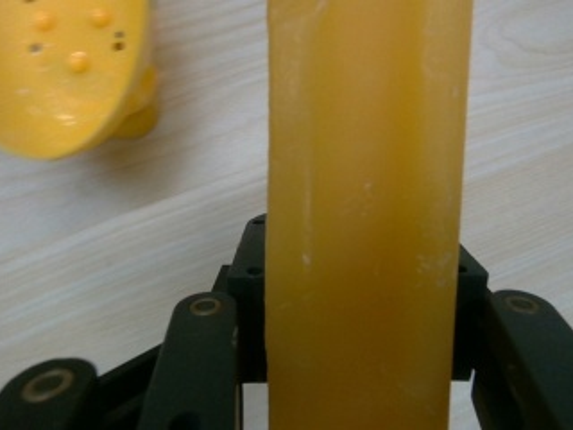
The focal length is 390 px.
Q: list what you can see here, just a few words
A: orange bar, yellow bumpy dish-like item, black gripper, pale wood-grain surface
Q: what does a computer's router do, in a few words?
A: passes data between networks
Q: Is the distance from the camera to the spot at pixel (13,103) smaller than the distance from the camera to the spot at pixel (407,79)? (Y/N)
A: N
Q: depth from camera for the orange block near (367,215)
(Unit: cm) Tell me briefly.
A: The estimated depth of the orange block near (367,215) from the camera is 6.1 centimeters.
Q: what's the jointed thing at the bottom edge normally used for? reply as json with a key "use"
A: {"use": "gripping and holding objects"}
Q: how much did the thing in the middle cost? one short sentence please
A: i can't tell its price from a photo.
